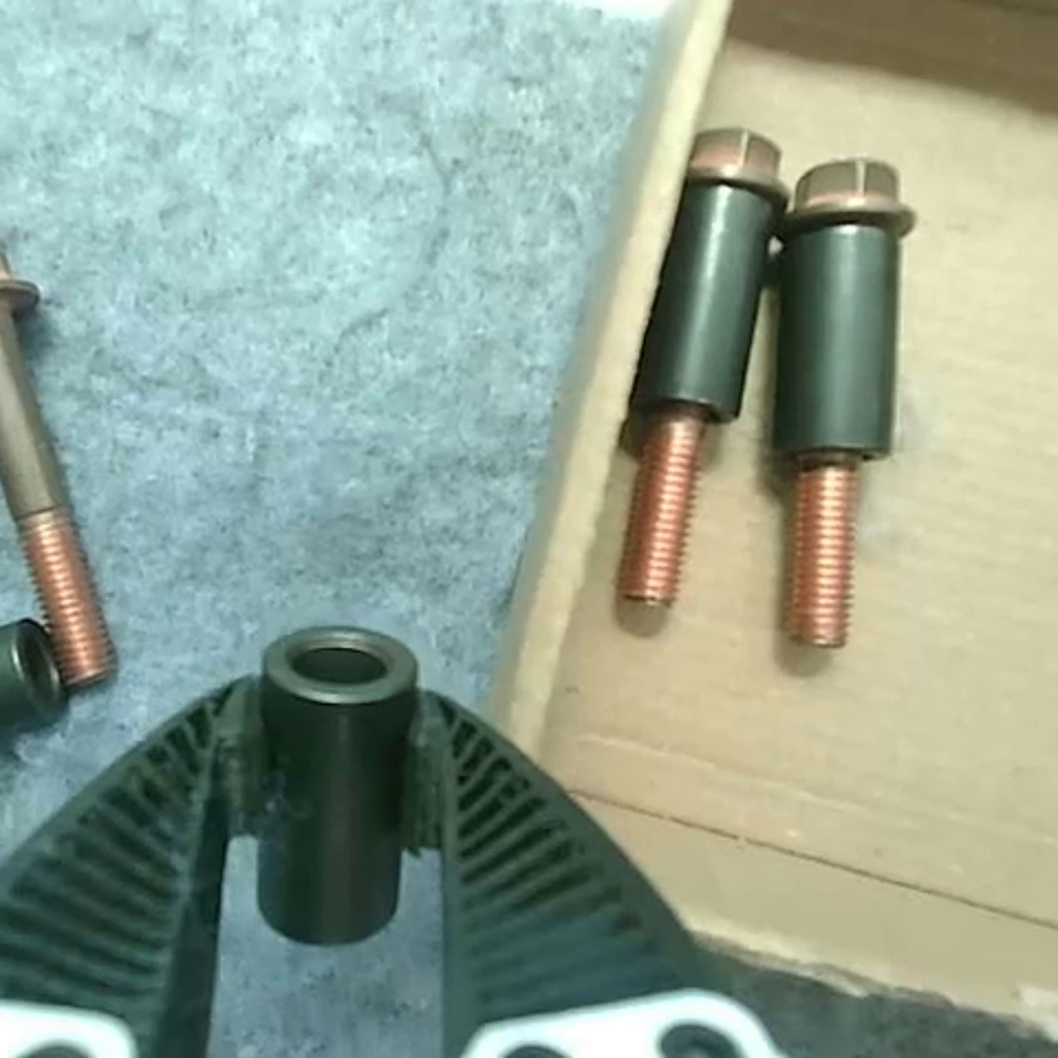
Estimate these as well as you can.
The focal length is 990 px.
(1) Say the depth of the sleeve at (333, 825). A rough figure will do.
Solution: Depth: 11 cm.
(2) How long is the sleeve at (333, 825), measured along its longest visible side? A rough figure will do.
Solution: Approximately 4 cm.
